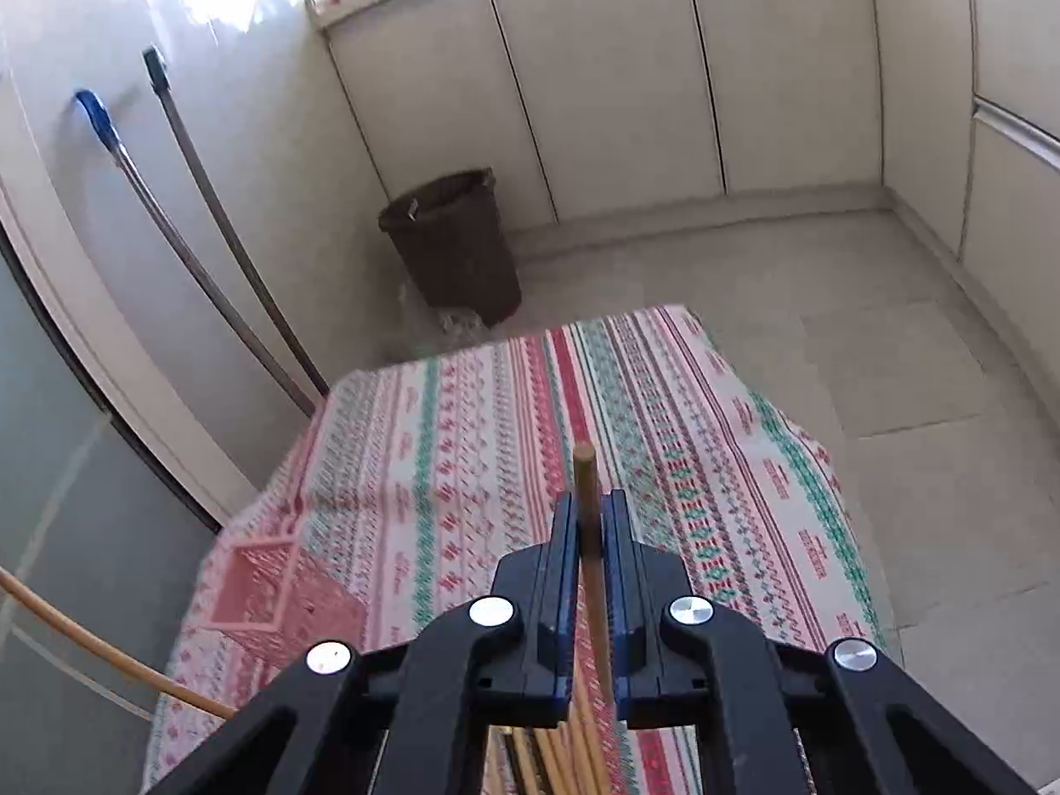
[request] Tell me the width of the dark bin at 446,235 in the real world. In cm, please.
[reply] approx. 21.4 centimeters
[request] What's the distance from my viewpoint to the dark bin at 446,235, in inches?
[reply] approx. 37.9 inches
